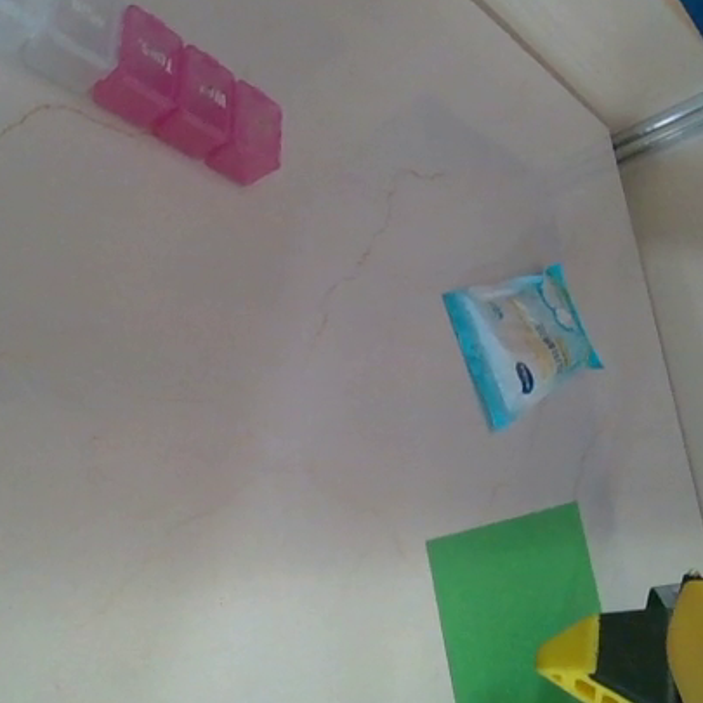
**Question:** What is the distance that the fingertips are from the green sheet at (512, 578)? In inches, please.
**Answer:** Approximately 13.8 in.

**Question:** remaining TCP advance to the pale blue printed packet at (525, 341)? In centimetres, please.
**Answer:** Approx. 36.7 cm.

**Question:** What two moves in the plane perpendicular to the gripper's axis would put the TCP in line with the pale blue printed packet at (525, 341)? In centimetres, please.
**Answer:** Go 14.2 cm to the right and 11.8 cm down.

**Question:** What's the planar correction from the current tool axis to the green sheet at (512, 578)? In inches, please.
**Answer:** Aligning the claw with the green sheet at (512, 578) in the gripper's frame takes 4.5 in to the right and 8.7 in down.

